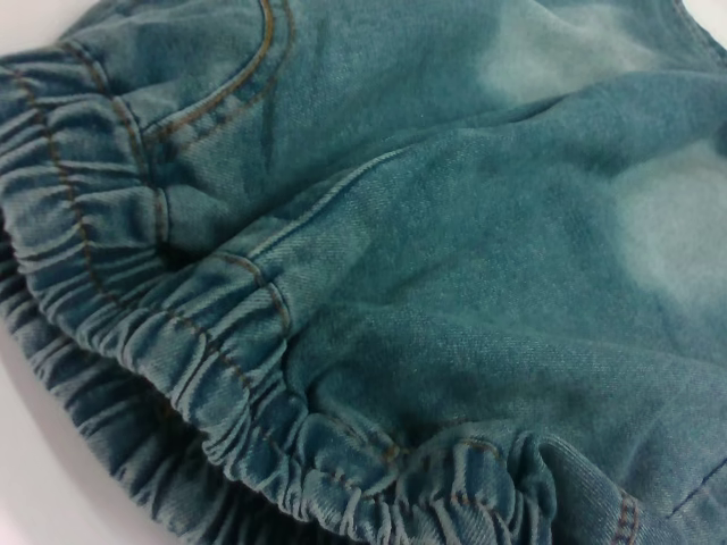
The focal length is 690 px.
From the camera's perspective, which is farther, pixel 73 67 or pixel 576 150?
pixel 576 150

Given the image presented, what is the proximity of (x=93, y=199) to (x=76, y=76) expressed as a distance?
0.118 feet

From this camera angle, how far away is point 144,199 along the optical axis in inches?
7.56

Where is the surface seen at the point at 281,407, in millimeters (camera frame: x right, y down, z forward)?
(-21, 37, 196)

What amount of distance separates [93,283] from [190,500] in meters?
0.063

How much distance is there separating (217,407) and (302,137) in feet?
0.317

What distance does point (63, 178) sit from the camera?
18.2cm

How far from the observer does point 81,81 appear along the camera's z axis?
0.192m

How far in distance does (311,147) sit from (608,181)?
0.154 metres

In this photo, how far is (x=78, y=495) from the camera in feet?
0.595

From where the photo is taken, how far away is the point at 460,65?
0.978 ft

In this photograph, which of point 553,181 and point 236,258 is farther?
point 553,181

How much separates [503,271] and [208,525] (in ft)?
0.467

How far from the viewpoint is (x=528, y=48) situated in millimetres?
344

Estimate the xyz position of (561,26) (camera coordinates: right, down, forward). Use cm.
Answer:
(10.9, -13.2, 36.9)

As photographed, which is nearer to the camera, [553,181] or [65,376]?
[65,376]

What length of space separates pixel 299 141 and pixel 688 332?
0.199 metres

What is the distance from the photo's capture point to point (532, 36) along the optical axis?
34.7 centimetres

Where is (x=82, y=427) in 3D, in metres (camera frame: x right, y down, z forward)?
(-0.071, 0.040, 0.182)

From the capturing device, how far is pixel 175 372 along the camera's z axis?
7.03 inches

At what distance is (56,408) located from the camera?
188mm
